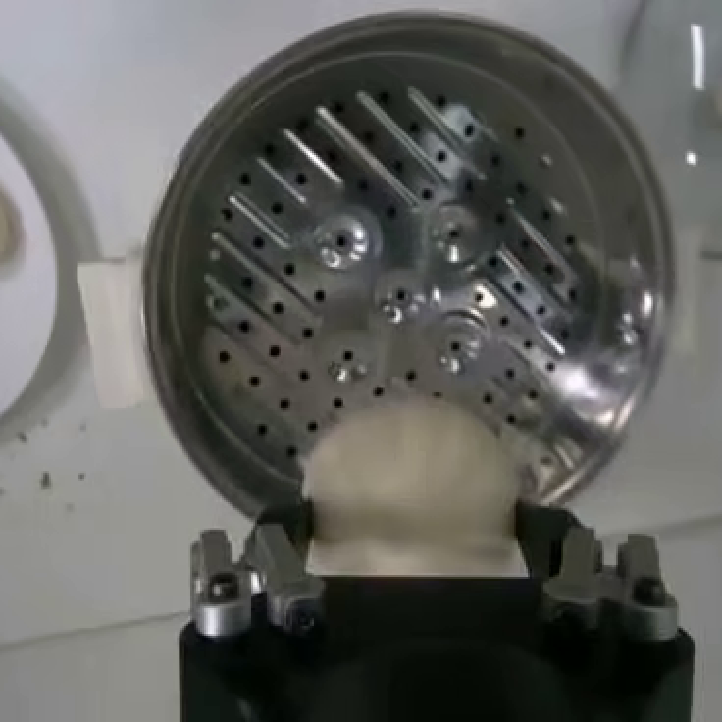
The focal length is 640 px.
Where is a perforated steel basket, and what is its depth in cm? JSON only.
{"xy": [409, 234], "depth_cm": 39.8}
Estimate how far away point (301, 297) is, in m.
0.403
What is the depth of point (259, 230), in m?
0.386
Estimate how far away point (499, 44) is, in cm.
32.3
